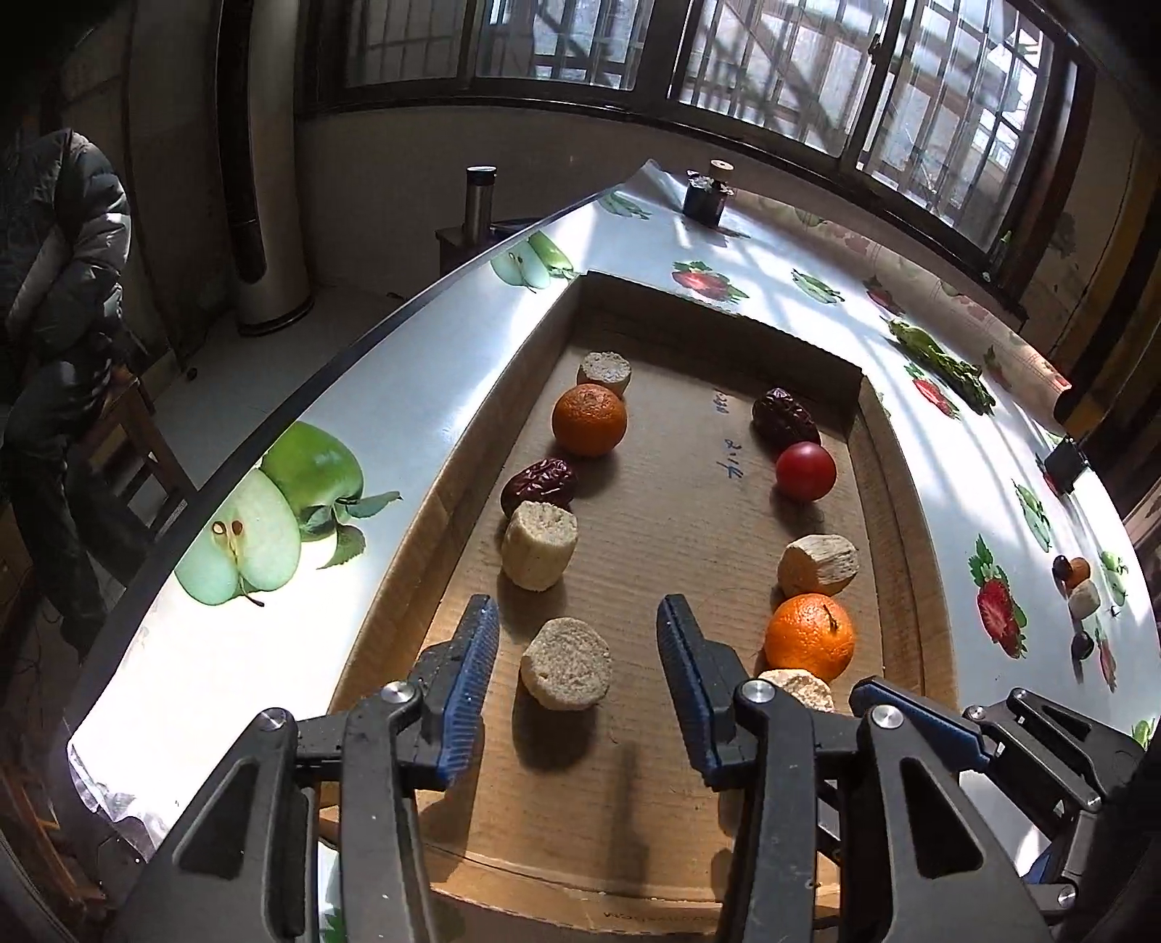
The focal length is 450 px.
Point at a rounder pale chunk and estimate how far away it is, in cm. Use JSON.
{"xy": [566, 666], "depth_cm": 12.4}
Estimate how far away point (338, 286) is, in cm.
160.7
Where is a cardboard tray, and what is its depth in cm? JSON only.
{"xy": [578, 820], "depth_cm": 11.1}
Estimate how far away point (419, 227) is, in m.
1.337
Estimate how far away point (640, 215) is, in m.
0.477
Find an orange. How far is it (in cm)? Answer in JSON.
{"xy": [807, 633], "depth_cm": 13.2}
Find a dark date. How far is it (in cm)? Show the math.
Location: (550, 479)
Endpoints: (502, 490), (576, 481)
Span in pixels = sqrt((576 - 502)^2 + (490 - 481)^2) = 75 px
True span: about 2.9 cm
Distance from the camera = focal length * true span / span in pixels = 450 * 2.9 / 75 = 17.4 cm
